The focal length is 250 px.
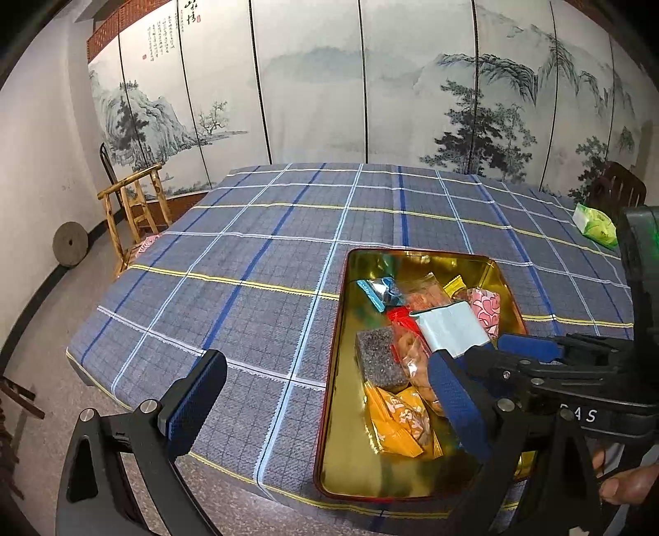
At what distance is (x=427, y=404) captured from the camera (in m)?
0.177

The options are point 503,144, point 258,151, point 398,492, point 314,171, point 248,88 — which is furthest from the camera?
point 258,151

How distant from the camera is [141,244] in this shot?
1062mm

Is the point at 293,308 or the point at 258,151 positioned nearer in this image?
the point at 293,308

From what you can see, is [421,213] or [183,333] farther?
[421,213]

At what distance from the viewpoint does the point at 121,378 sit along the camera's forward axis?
0.213 meters

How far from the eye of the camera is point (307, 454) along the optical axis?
168 millimetres

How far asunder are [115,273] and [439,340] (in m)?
1.335

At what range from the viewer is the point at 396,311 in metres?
0.255

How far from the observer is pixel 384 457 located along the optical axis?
0.162 meters

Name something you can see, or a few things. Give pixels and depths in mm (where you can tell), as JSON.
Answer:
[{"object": "orange packet", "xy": [402, 421], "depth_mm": 151}, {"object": "green packet", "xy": [595, 225]}, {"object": "grey speckled block", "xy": [379, 363], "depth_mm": 199}]

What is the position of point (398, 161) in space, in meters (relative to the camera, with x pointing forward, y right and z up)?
(1.082, 0.335, 0.563)

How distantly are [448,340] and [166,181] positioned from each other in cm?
191.4

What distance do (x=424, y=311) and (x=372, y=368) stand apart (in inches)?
2.59

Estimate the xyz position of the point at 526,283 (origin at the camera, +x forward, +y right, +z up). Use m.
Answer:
(0.284, 0.286, -0.004)

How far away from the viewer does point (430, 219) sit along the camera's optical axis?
0.412 meters

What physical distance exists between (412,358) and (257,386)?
141 millimetres

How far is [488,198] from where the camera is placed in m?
0.484
